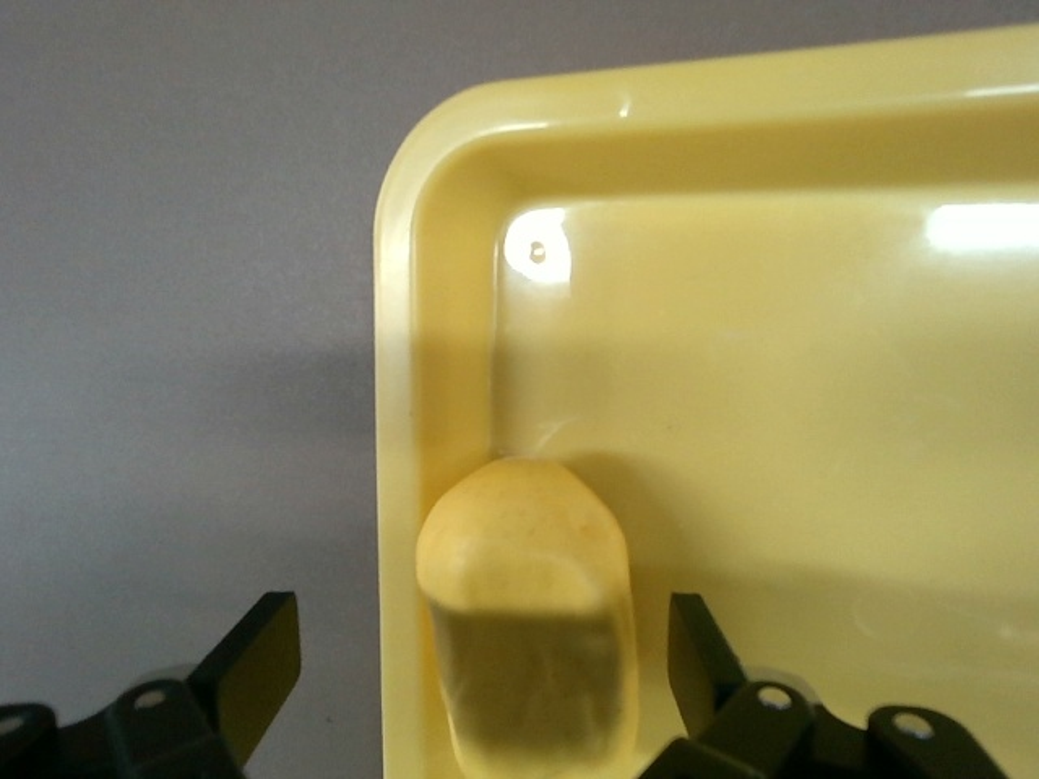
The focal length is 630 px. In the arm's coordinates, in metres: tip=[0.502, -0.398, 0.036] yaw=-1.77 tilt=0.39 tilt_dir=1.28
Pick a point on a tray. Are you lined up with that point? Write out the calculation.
Tray: at (734, 288)
Going straight down, the gripper lands at: (485, 634)
Offset right in the image ≈ 0.059 m
Offset up in the image ≈ 0.090 m
Image right, in the arm's axes = (cos(yaw), sin(yaw)) = (cos(-1.77), sin(-1.77)) = (-0.198, -0.980)
Image up, in the arm's axes = (-sin(yaw), cos(yaw)) = (0.980, -0.198)
Move = offset right × image right + offset up × image up = 0.059 × (-0.198, -0.980) + 0.090 × (0.980, -0.198) = (0.077, -0.076) m
Goal = tip + move = (0.502, -0.398) + (0.077, -0.076) = (0.579, -0.474) m
Distance to move = √(0.077² + (-0.076)²) = 0.108 m
Lined up (within 0.02 m)? 0.108 ≥ 0.02, so no
